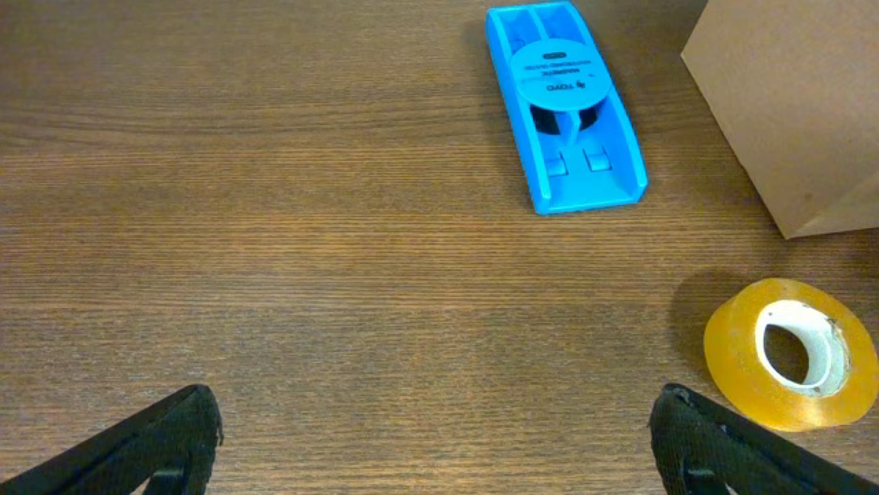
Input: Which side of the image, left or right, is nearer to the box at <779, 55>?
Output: right
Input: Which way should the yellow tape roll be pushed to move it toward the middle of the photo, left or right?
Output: left
